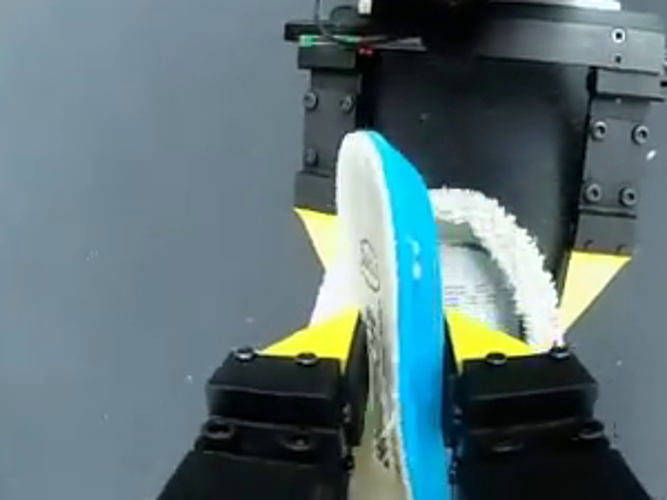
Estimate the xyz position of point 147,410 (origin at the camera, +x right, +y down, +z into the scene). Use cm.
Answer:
(-9.1, 8.2, 21.0)

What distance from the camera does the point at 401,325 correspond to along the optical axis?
94 millimetres

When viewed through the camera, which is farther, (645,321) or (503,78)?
(503,78)

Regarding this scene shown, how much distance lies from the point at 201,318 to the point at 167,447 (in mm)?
70

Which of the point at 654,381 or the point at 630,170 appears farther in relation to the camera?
the point at 654,381

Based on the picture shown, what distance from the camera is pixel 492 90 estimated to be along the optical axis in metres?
0.176

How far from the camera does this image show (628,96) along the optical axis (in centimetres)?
11.2

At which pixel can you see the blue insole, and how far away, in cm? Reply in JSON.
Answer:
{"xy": [405, 270], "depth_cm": 9.4}

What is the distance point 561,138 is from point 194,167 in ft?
0.533

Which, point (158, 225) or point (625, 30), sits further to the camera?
point (158, 225)

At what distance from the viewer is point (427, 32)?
0.424ft

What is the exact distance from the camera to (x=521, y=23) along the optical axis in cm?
11.3

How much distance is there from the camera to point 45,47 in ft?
0.865

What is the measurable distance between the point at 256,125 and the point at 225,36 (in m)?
0.055

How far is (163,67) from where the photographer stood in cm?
22.6

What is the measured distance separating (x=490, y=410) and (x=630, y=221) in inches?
3.55

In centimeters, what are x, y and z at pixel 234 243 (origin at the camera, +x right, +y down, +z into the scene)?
(-4.3, -0.2, 20.3)

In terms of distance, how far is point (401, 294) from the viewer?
0.094 meters
